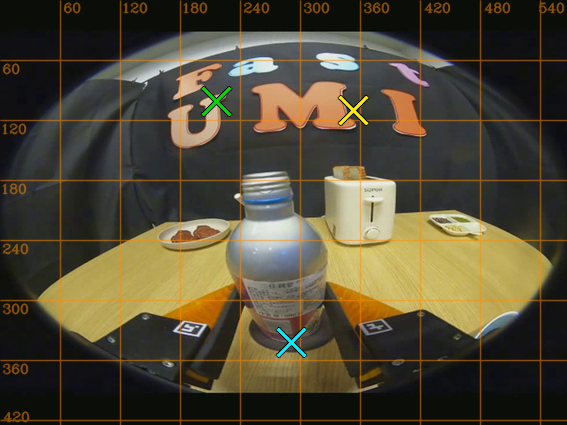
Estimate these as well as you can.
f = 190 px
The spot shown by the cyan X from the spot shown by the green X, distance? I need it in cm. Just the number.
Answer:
99.6
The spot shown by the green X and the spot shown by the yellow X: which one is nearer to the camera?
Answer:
spot shown by the yellow X
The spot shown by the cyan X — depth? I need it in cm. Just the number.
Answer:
14.1
